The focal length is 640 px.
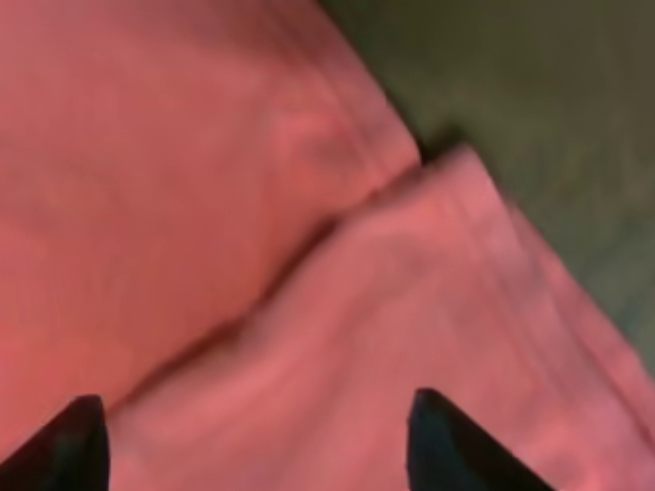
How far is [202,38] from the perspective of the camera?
0.735 feet

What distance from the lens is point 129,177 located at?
23.2 centimetres

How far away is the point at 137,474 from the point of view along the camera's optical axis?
0.800 ft

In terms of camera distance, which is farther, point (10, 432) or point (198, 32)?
point (10, 432)

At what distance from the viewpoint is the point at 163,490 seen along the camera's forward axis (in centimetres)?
24.4

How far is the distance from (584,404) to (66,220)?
0.638ft

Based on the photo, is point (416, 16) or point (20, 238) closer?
point (416, 16)

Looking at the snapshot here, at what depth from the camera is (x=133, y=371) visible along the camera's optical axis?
0.240 meters

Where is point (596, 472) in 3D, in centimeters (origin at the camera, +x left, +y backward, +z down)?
(-8.8, -22.9, 7.5)

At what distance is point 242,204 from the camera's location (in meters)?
0.229

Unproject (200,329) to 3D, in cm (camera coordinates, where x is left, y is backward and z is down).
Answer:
(4.7, -23.6, 3.1)

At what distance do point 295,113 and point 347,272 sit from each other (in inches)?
2.30

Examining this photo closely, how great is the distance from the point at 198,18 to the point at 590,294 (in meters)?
0.164

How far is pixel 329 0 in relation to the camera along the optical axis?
0.219 meters

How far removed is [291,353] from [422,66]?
11.0 centimetres

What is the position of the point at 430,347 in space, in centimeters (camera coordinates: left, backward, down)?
(-3.4, -22.9, 3.5)

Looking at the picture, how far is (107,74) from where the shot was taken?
22.8 cm

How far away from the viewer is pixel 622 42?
213 mm

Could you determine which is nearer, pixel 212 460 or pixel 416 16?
pixel 416 16

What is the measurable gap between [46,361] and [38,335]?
11 millimetres

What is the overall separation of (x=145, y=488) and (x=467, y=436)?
0.197 metres
